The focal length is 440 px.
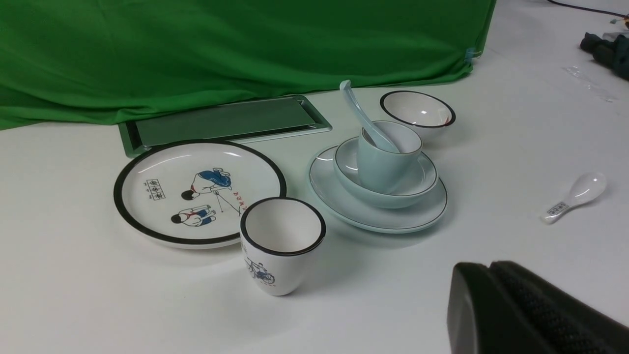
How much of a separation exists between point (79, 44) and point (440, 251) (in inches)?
20.43

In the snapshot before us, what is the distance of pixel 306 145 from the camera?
644 mm

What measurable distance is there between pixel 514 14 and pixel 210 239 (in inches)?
52.48

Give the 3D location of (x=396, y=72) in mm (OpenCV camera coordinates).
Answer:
(153, -211, 848)

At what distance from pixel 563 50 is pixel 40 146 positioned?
1.199m

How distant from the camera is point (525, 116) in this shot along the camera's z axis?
0.815 metres

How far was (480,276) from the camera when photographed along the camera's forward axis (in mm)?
105

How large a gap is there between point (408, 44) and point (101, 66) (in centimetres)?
52.0

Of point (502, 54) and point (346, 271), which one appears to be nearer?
point (346, 271)

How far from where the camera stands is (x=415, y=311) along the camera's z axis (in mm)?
431

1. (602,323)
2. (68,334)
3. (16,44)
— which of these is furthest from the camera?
(16,44)

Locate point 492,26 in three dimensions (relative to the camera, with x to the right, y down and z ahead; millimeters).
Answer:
(498, -443, 1264)

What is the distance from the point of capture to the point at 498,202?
59.2 cm

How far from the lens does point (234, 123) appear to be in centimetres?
65.7

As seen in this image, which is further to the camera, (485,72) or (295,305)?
(485,72)

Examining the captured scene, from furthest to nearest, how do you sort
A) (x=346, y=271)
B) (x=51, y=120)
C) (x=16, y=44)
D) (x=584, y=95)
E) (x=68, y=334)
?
(x=584, y=95), (x=51, y=120), (x=16, y=44), (x=346, y=271), (x=68, y=334)

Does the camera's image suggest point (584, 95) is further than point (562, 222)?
Yes

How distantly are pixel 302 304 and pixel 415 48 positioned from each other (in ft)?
1.936

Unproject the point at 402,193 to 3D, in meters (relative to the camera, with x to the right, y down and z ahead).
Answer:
(0.103, 0.014, 0.529)

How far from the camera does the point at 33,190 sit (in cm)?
49.7

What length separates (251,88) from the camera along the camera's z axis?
718 mm

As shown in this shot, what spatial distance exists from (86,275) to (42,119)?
29.2 cm

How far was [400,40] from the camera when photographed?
81.1cm
